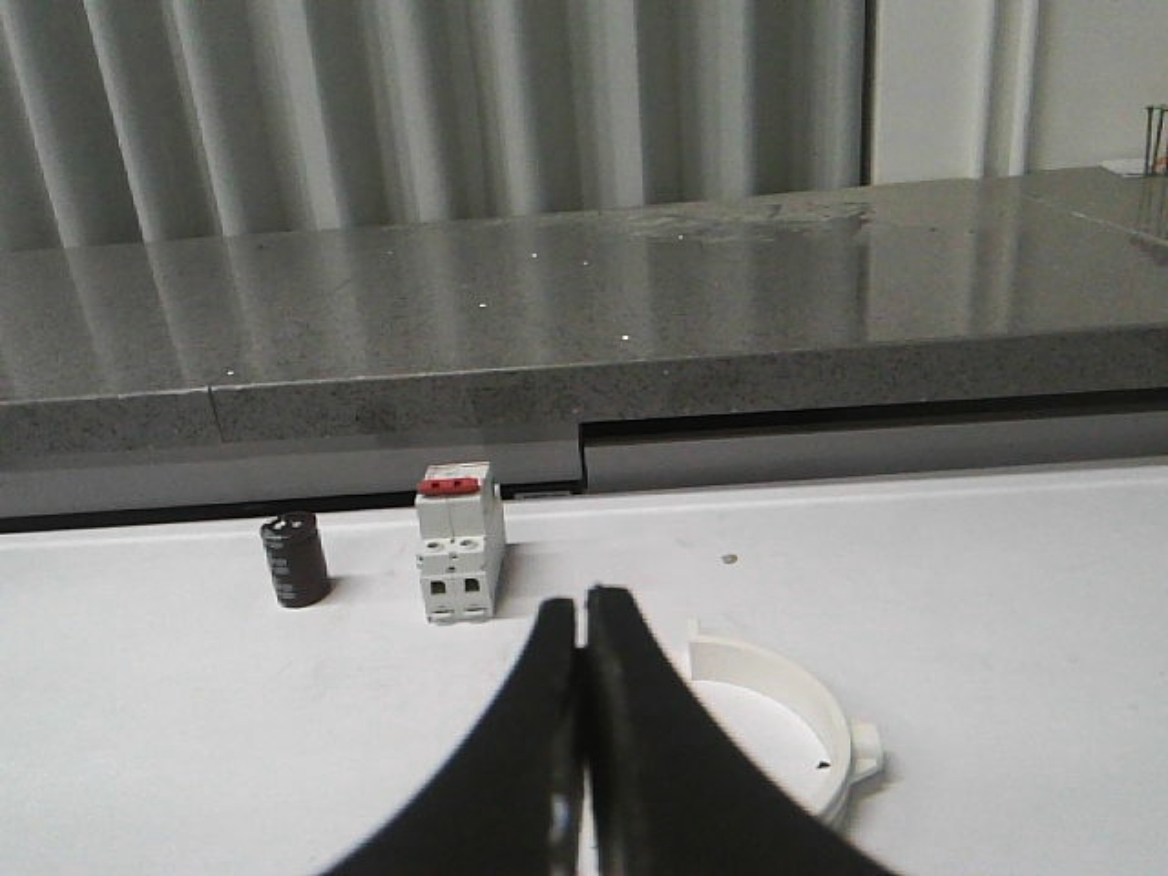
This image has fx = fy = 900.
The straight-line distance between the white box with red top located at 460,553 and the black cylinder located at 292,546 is 0.100 meters.
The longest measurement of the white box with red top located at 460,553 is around 0.083 meters.
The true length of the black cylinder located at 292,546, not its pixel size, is 0.054 meters.
